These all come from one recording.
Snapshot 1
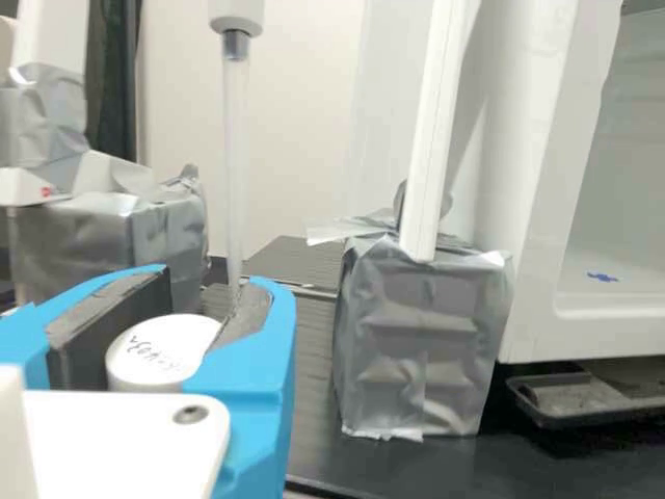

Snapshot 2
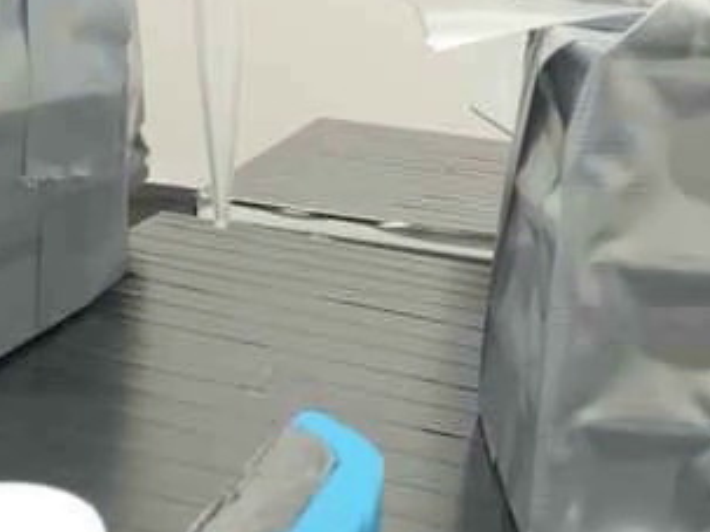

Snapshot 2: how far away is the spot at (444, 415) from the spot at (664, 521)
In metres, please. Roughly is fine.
0.08 metres
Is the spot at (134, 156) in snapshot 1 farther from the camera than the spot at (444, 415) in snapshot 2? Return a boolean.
true
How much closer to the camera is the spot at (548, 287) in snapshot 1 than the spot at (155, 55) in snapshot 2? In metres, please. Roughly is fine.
0.88 metres
